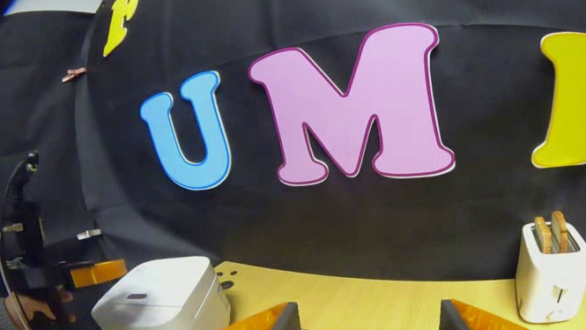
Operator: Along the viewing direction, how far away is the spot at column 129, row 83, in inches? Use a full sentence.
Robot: The estimated depth of the spot at column 129, row 83 from the camera is 27.4 inches.
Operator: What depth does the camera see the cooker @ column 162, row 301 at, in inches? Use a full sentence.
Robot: From the viewpoint of this photo, the cooker @ column 162, row 301 is 17.3 inches away.
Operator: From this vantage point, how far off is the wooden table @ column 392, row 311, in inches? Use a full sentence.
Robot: The estimated depth of the wooden table @ column 392, row 311 from the camera is 20.4 inches.
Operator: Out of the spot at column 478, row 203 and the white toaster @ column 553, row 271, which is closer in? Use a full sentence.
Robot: Looking at the spot at column 478, row 203 and the white toaster @ column 553, row 271, the camera sits closer to the white toaster @ column 553, row 271.
